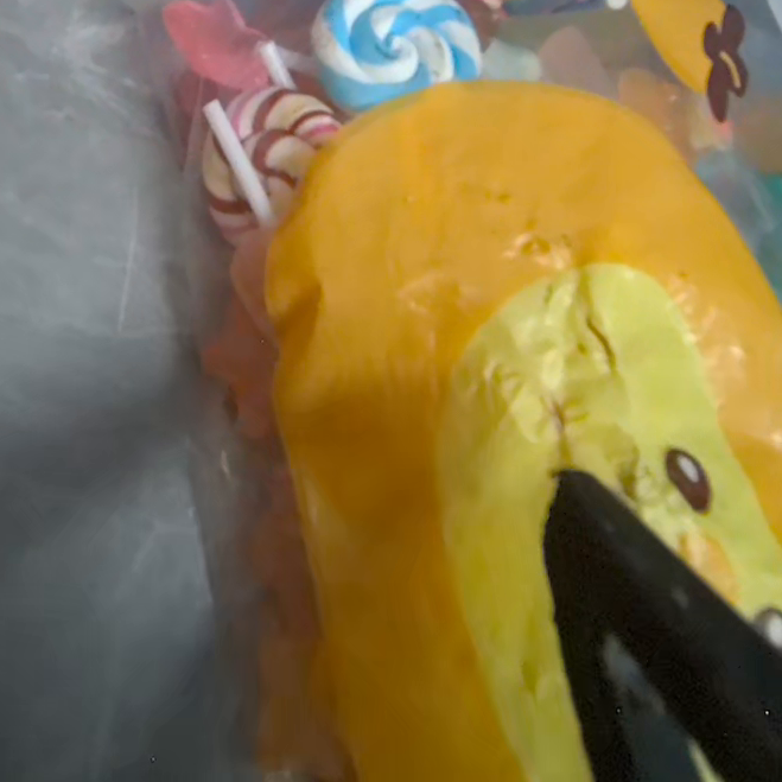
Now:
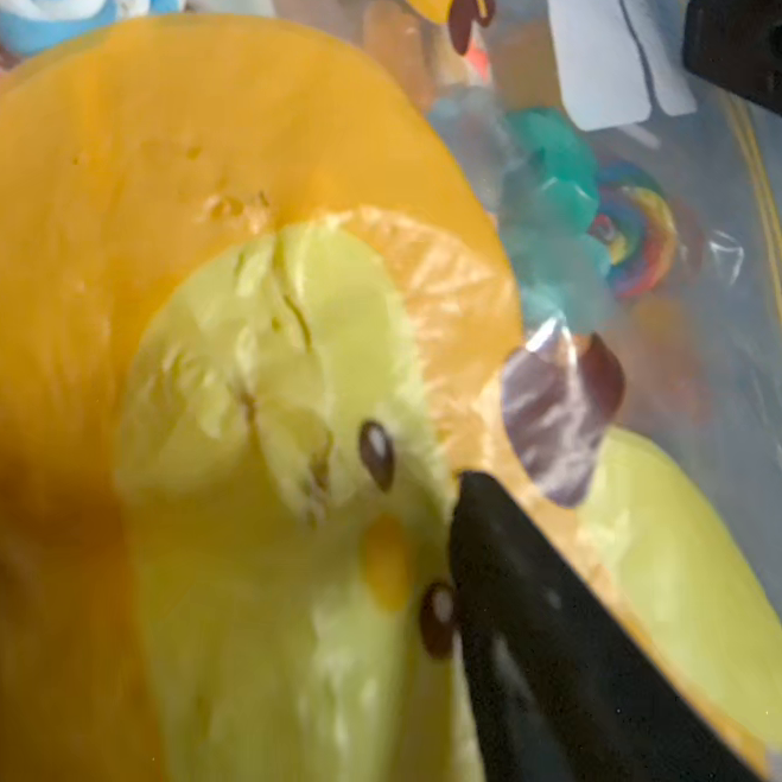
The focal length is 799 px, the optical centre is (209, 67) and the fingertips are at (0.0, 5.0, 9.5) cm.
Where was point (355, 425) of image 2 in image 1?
[661, 447]
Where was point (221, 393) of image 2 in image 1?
[535, 403]
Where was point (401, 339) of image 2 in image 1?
[698, 376]
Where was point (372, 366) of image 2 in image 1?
[673, 396]
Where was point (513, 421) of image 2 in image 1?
out of view
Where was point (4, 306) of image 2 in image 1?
[349, 316]
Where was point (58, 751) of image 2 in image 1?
[403, 703]
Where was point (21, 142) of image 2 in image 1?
[360, 182]
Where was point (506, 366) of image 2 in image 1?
out of view
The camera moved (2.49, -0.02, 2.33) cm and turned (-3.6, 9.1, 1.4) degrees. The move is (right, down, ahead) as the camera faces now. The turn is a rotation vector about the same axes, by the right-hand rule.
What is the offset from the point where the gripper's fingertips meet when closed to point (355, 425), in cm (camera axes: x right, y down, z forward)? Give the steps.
In image 1: (661, 447)
Lens distortion: small
Corrected for the turn = (661, 447) rotated by (3.6, -9.1, -1.4) degrees = (505, 354)
Disparity in x = 505 − 355 = 150 px
Pixels from centre = 505 − 209 = 296 px
Depth = (focal length × move right − pixels from centre × move ahead) ÷ disparity = (799 × 2.49 − 296 × 2.33) ÷ 150 = (1989.51 − 689.68) ÷ 150 = 1299.83 ÷ 150 = 8.7 cm
Right of the camera ≈ 1.6 cm
Down from the camera ≈ 3.6 cm
From the fingertips = (right, down, depth) − fingertips = (1.6, 3.6, 8.7) − (0.0, 5.0, 9.5) = (1.6, -1.4, -0.8) cm
Between the fingers? maybe
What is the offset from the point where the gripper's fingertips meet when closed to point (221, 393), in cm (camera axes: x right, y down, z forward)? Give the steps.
In image 1: (535, 403)
Lens distortion: small
Corrected for the turn = (535, 403) rotated by (3.6, -9.1, -1.4) degrees = (396, 325)
Disparity in x = 396 − 221 = 175 px
Pixels from centre = 396 − 209 = 187 px
Depth = (focal length × move right − pixels from centre × move ahead) ÷ disparity = (799 × 2.49 − 187 × 2.33) ÷ 175 = (1989.51 − 435.71) ÷ 175 = 1553.8 ÷ 175 = 8.9 cm
Right of the camera ≈ 0.1 cm
Down from the camera ≈ 3.4 cm
From the fingertips = (right, down, depth) − fingertips = (0.1, 3.4, 8.9) − (0.0, 5.0, 9.5) = (0.1, -1.6, -0.6) cm
Between the fingers? maybe
